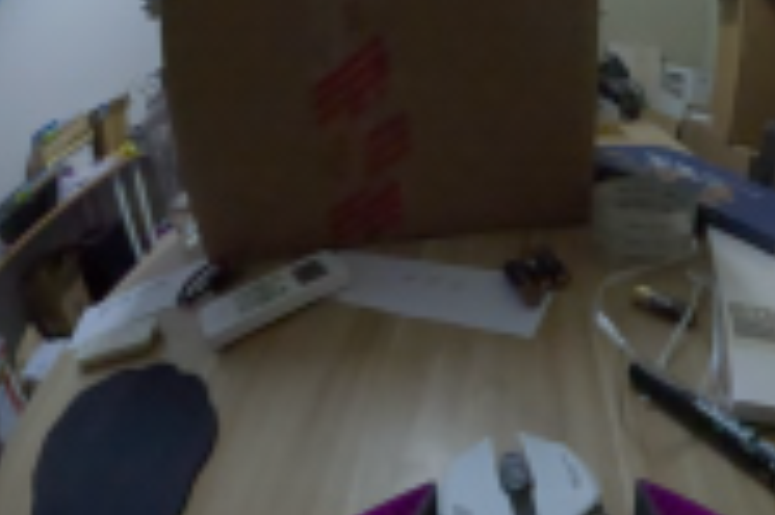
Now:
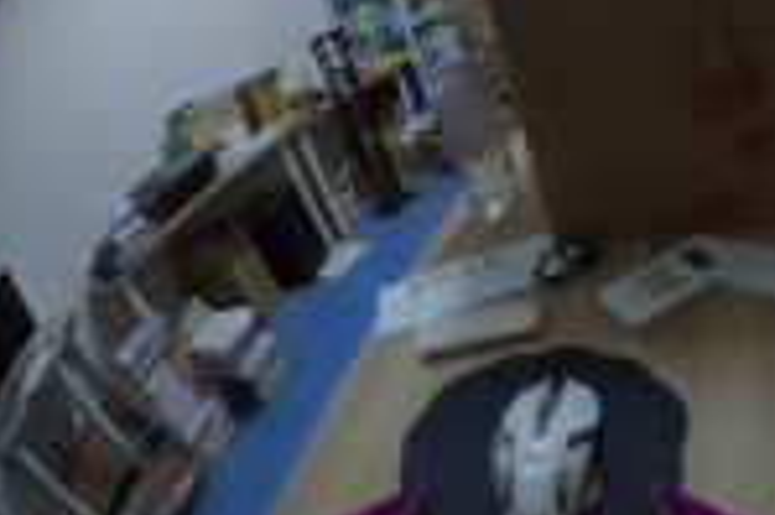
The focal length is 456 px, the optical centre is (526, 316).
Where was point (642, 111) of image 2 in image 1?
[269, 114]
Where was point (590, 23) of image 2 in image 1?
[228, 30]
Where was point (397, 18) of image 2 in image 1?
hidden
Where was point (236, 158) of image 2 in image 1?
[76, 185]
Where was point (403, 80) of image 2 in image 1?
hidden
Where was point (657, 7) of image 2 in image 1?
[288, 2]
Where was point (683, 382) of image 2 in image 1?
[231, 402]
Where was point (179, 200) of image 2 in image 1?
[27, 222]
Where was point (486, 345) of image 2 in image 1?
[116, 359]
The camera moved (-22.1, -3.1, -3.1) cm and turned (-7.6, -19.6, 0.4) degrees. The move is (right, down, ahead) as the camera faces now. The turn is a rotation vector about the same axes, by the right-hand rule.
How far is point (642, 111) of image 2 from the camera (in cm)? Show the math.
Same point in image 1: (269, 114)
Lens distortion: too large to triangulate
Depth by eye ≈ 39.0 cm
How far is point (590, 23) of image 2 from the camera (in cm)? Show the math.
Same point in image 1: (228, 30)
Lens distortion: too large to triangulate
Depth by eye ≈ 33.9 cm
